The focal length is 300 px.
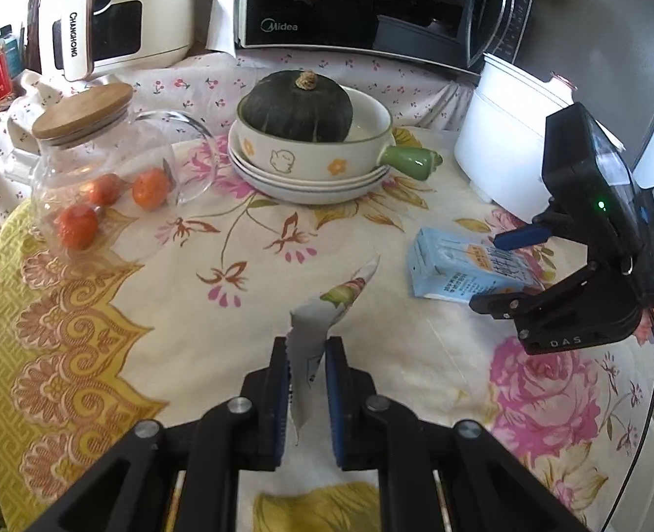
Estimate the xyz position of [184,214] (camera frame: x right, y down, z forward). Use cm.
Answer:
(-12.8, -4.7, 24.8)

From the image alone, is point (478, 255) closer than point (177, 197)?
Yes

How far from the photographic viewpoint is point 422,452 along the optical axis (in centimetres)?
5.6

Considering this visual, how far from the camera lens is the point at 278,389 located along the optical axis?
0.266 feet

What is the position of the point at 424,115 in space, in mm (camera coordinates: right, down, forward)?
(166, -252, 443)

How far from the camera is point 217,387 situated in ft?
0.54

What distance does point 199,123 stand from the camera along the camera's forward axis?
191 mm

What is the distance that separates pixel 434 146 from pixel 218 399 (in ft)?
1.43

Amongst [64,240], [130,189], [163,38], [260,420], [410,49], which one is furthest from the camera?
[410,49]

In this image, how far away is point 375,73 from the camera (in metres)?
0.35

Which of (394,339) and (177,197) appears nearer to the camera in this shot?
(394,339)

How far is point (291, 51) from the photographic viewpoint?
1.011 feet

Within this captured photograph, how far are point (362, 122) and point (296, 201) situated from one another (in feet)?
0.38

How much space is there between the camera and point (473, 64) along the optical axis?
0.35 m

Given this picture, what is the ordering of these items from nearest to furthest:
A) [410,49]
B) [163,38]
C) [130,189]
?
[130,189]
[163,38]
[410,49]

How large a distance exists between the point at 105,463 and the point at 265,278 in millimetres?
182

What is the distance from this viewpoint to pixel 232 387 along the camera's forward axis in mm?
166

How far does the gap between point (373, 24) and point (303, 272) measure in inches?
12.04

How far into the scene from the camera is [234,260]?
0.744 feet

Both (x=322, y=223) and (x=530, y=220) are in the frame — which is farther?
(x=530, y=220)

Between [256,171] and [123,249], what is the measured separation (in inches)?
5.27

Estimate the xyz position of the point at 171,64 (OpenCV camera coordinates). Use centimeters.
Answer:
(-20.1, -27.1, 29.5)

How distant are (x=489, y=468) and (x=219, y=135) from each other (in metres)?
0.39
